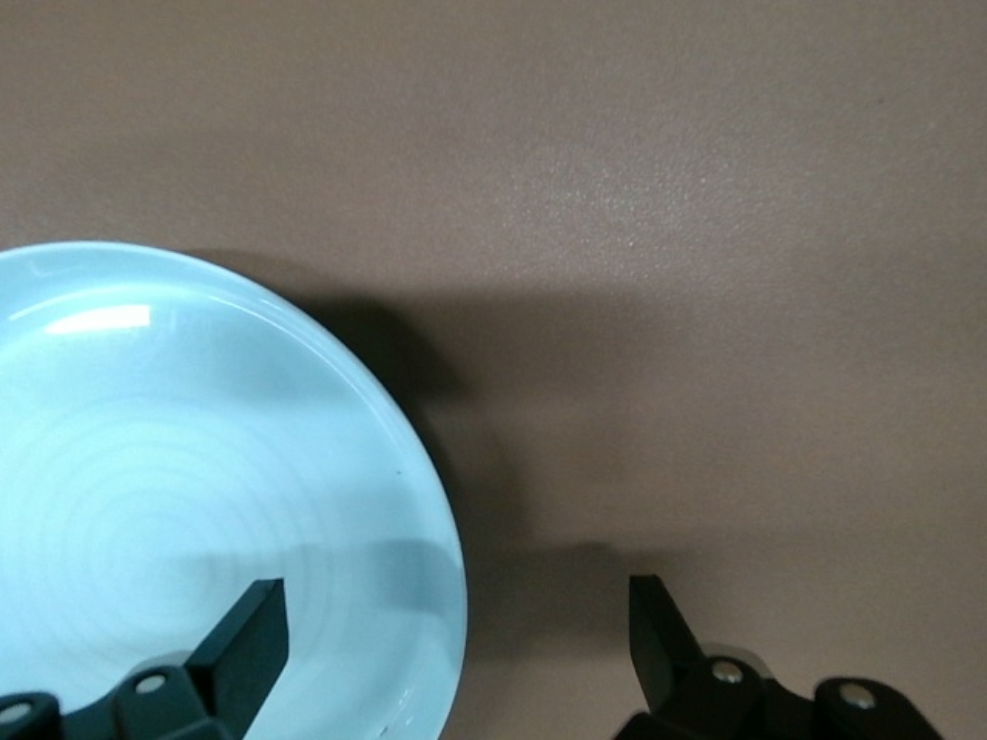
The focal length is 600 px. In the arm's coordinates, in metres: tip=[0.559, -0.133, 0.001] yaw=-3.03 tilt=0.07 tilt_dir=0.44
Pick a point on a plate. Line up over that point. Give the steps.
Plate: at (185, 494)
Going straight down, the gripper lands at: (458, 589)
Error right in the picture ≈ -0.080 m
Error up in the picture ≈ 0.024 m
Picture right, in the arm's axes = (cos(yaw), sin(yaw)) = (cos(-3.03), sin(-3.03)) = (-0.994, -0.111)
Picture up, in the arm's axes = (-sin(yaw), cos(yaw)) = (0.111, -0.994)
Move = error right × picture right + error up × picture up = -0.080 × (-0.994, -0.111) + 0.024 × (0.111, -0.994) = (0.082, -0.015) m
Target = tip + move = (0.559, -0.133) + (0.082, -0.015) = (0.641, -0.148) m
Distance to move = √(0.082² + (-0.015)²) = 0.083 m
Lined up before the move (within 0.02 m)? 0.083 ≥ 0.02, so no
